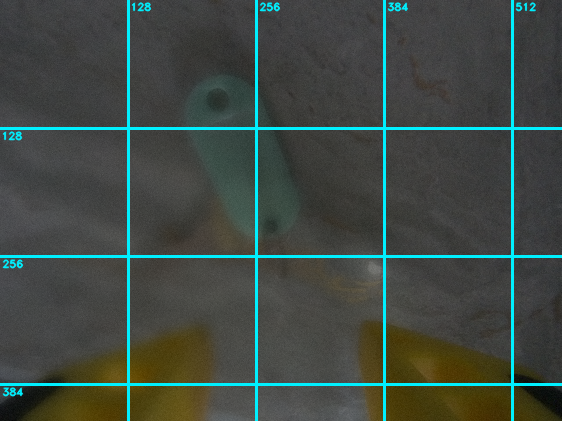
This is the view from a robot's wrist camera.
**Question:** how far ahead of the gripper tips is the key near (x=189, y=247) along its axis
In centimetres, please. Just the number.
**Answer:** 2.9

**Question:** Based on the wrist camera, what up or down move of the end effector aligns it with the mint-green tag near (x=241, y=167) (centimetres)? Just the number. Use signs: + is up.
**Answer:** 4.1

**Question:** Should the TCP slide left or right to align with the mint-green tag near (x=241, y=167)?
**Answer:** left

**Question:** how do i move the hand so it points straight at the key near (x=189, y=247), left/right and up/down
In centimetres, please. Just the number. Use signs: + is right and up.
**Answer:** (-3.2, 1.2)

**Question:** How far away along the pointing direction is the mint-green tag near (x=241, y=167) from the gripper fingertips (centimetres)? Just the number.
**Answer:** 2.5

